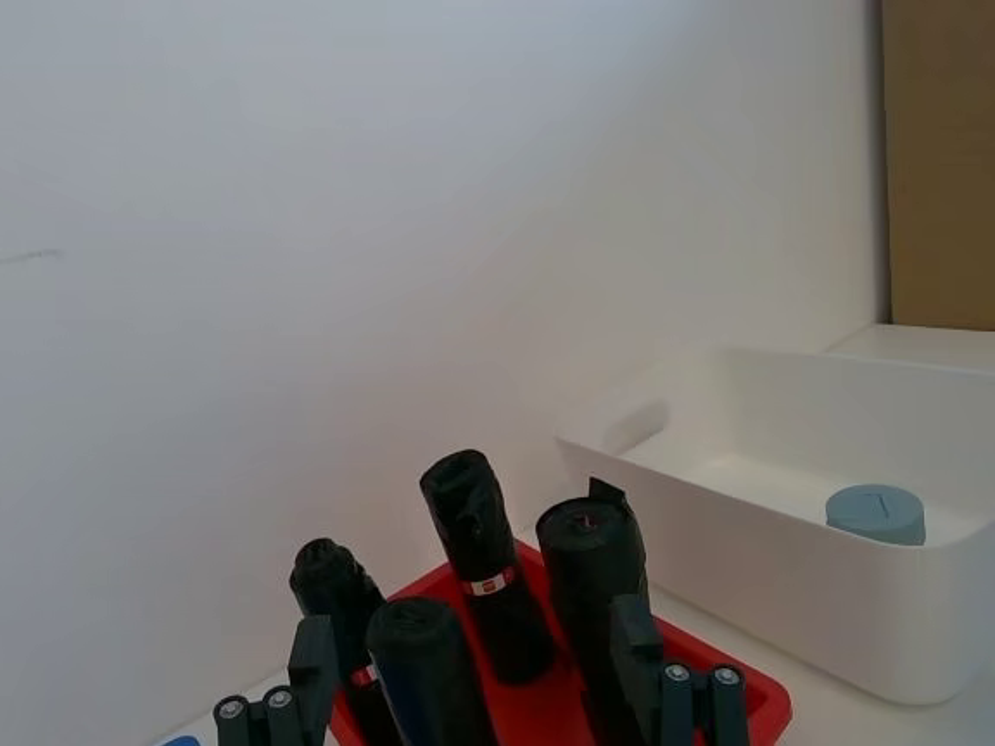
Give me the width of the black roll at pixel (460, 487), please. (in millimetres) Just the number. 37
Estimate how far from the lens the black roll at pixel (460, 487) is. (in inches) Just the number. 15.4
